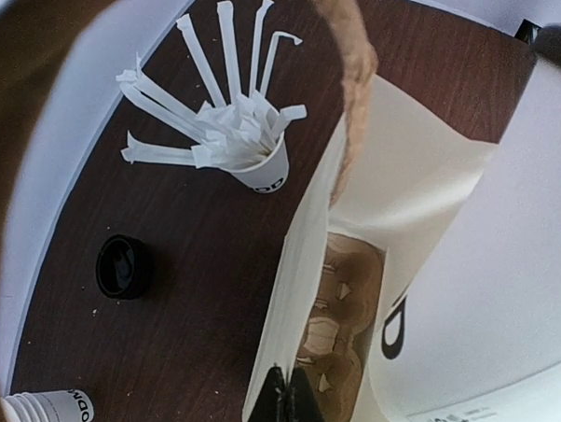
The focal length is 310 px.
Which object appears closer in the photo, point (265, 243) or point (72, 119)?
point (265, 243)

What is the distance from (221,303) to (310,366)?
0.493ft

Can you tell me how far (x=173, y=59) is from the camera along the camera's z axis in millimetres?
535

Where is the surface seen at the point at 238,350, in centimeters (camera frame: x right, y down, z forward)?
(-5.5, 17.8, 37.3)

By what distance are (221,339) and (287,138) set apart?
28.9 centimetres

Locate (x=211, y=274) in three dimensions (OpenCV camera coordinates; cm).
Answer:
(-9.3, 8.4, 40.7)

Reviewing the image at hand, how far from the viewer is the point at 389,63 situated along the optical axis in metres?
0.443

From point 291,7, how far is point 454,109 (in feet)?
1.171

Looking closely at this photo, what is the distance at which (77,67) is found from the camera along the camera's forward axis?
443 millimetres

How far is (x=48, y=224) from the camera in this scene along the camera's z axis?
1.626ft

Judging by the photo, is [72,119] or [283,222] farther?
[72,119]

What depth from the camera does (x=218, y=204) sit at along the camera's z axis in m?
0.431

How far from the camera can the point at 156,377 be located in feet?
1.252

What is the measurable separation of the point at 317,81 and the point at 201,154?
325mm

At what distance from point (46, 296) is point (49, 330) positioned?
0.212 feet

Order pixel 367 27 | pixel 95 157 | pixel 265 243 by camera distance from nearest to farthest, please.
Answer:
pixel 265 243 → pixel 367 27 → pixel 95 157

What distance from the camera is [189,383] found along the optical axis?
0.371m

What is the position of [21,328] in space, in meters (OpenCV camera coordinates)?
(-0.523, 0.231, 0.453)

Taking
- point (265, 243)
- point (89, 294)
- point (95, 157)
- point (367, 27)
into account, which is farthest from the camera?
point (95, 157)

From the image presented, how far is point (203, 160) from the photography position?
0.197 m

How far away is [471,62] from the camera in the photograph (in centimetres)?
41.8

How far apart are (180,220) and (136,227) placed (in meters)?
0.079

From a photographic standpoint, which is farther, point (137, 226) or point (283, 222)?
point (137, 226)
